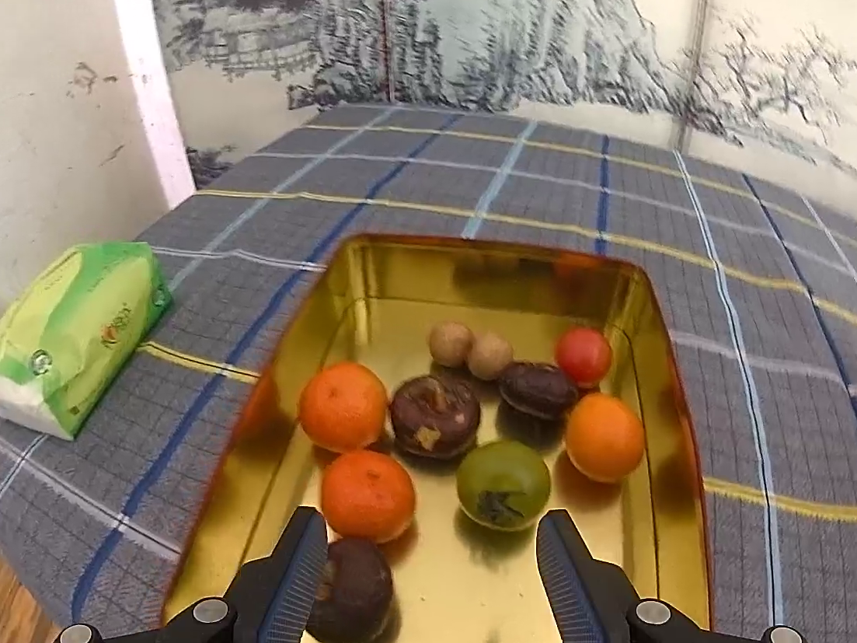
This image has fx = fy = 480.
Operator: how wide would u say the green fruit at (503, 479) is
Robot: Just about 36 mm.
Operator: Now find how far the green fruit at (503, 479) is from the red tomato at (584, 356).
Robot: Around 91 mm.
